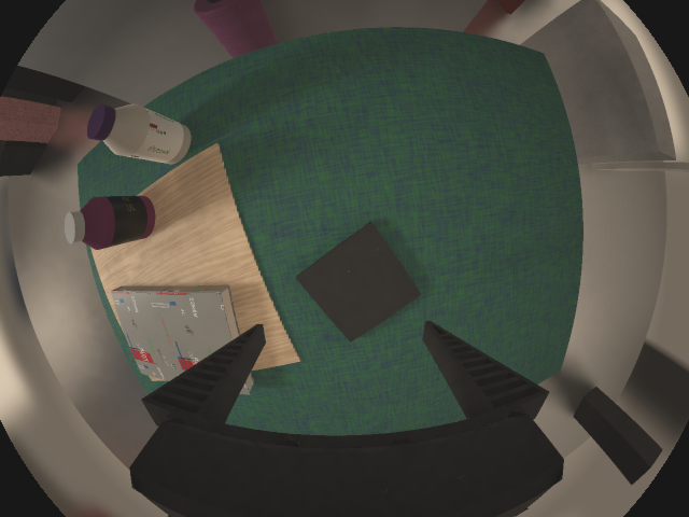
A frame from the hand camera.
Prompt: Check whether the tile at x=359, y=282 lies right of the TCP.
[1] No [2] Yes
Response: [2] Yes

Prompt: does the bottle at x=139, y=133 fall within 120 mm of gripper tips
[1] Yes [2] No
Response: [2] No

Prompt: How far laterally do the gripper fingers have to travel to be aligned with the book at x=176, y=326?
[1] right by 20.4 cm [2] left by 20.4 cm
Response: [2] left by 20.4 cm

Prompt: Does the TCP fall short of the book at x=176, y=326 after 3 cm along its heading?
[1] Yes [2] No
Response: [1] Yes

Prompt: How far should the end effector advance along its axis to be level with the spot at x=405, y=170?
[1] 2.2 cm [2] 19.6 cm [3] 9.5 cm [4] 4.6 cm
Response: [3] 9.5 cm

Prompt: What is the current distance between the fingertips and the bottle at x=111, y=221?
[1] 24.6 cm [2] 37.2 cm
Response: [1] 24.6 cm

